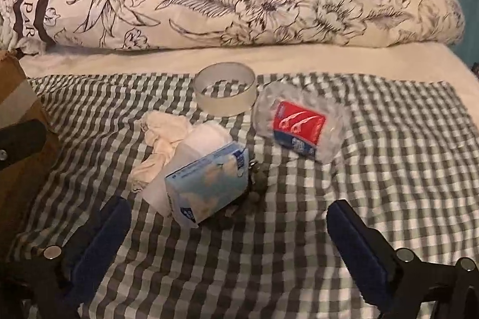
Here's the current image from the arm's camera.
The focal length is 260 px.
the cloth located at x=258, y=303 is the destination; in depth from the camera, the tape roll goes closer
The tape roll is the target; the vertical direction the light blue tissue pack needs to travel in the image is up.
The translation of the cloth located at x=258, y=303 that puts it where the light blue tissue pack located at x=212, y=181 is, in camera coordinates, is 3.6 cm left, 9.2 cm up and 3.6 cm forward.
